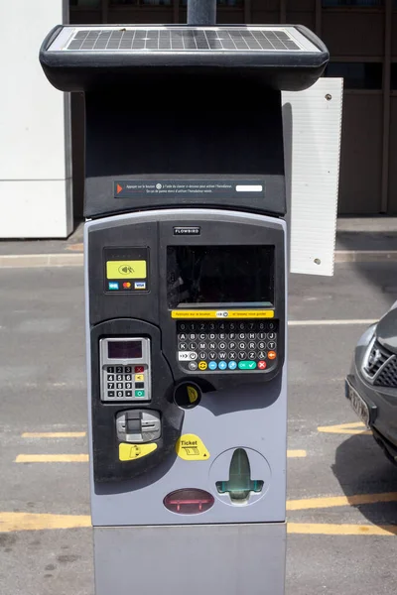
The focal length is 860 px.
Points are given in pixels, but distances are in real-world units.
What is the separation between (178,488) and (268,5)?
16.2 metres

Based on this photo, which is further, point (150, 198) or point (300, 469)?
point (300, 469)

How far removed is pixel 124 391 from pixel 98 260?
0.49 m

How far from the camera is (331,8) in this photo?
17875mm

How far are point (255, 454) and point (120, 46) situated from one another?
154 centimetres

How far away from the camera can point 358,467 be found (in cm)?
579

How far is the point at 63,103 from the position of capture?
1387 centimetres

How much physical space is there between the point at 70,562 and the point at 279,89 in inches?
111

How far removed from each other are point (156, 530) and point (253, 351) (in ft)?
2.51

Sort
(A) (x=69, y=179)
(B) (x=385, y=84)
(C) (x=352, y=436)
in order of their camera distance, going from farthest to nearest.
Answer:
(B) (x=385, y=84), (A) (x=69, y=179), (C) (x=352, y=436)

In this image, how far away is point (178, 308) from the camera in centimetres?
303

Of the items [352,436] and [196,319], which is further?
[352,436]

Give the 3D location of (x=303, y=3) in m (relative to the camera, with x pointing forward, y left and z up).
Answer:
(17.86, -2.18, 6.11)

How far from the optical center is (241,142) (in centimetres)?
307

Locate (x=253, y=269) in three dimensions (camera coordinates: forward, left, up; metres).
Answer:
(3.07, -0.20, 0.10)

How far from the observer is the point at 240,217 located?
3002 millimetres

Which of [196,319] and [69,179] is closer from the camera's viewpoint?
[196,319]

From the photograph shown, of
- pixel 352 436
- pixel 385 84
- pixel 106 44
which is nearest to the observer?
pixel 106 44

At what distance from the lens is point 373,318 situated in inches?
384

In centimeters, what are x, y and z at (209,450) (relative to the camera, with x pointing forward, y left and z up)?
(315, -4, -56)

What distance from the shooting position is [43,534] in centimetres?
492

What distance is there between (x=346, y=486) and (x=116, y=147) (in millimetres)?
3250

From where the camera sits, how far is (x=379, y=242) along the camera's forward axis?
14.7 meters
